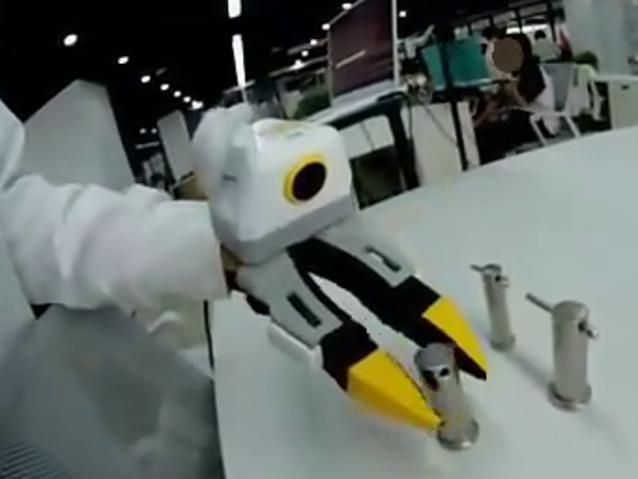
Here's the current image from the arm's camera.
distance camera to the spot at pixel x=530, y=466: 16 cm
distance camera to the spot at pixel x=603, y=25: 391 cm
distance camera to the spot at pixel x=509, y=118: 214 cm
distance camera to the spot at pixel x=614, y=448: 14 cm
